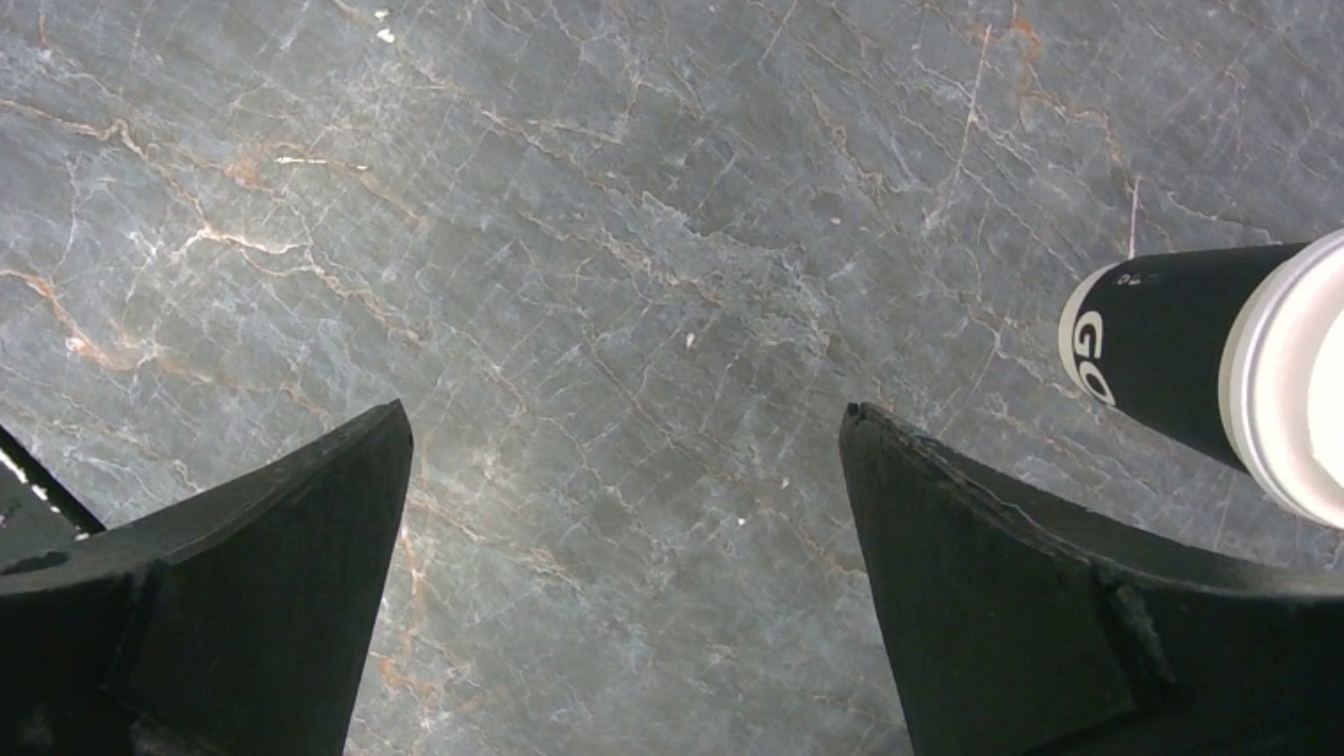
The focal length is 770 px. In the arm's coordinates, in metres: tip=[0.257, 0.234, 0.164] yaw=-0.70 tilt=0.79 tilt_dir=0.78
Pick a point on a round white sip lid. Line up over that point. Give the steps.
Round white sip lid: pixel (1323, 381)
Spot straight below the gripper: (590, 336)
Offset right in the image ≈ 0.189 m
Offset up in the image ≈ -0.001 m
Image right, in the arm's axes = (cos(yaw), sin(yaw)) = (cos(-0.70), sin(-0.70)) = (0.765, -0.644)
Image up, in the arm's axes = (-sin(yaw), cos(yaw)) = (0.644, 0.765)
Move = offset right × image right + offset up × image up = 0.189 × (0.765, -0.644) + (-0.001) × (0.644, 0.765) = (0.144, -0.122) m
New position = tip + move = (0.257, 0.234) + (0.144, -0.122) = (0.401, 0.112) m
Length of the move = √(0.144² + (-0.122)²) = 0.189 m
Already lined up (within 0.02 m)? 0.189 ≥ 0.02, so no
